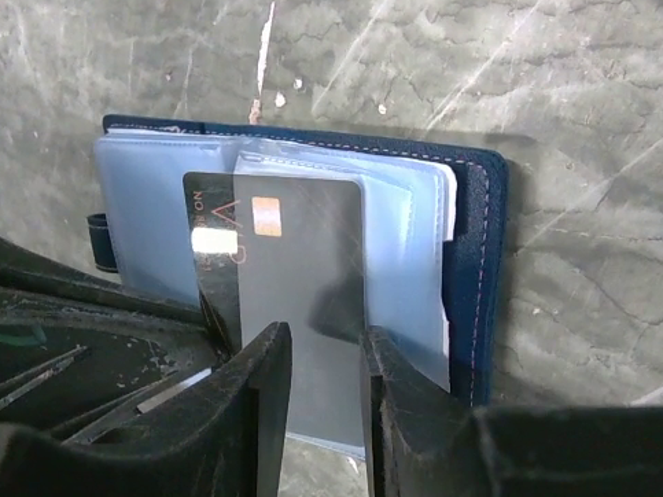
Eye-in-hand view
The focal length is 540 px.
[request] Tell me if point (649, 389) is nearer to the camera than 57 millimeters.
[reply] no
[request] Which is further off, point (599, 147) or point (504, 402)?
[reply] point (504, 402)
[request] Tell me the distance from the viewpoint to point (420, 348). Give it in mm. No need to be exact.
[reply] 135
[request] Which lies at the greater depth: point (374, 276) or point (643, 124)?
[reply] point (374, 276)
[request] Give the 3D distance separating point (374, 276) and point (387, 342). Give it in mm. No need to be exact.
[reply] 19
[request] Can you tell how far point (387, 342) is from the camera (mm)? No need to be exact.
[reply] 126
